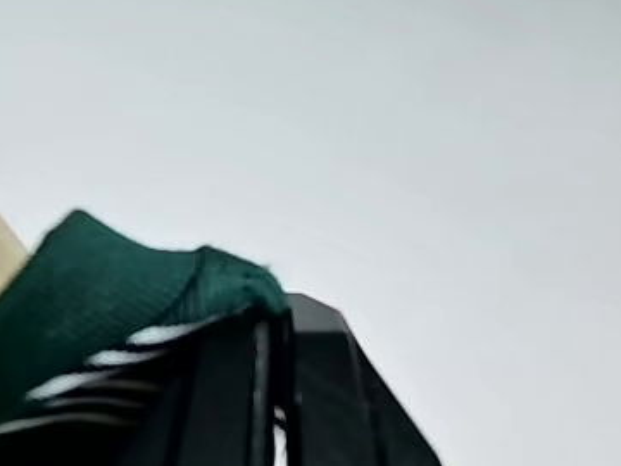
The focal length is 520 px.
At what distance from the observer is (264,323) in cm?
7.5

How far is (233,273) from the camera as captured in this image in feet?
0.26

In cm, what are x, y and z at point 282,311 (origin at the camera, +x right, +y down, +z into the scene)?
(-0.4, 1.2, 7.7)

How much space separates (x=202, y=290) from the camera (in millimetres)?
77

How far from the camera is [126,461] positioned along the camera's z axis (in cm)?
5.7

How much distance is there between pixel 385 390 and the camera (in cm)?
6.8

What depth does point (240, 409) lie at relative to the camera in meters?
0.06

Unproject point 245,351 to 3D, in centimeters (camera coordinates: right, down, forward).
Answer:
(-0.9, 1.6, 7.0)

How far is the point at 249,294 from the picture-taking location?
7.7cm

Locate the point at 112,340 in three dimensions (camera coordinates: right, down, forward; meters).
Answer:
(-0.030, 0.017, 0.077)

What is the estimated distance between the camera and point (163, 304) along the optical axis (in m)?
0.08

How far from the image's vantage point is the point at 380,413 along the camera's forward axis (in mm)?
65
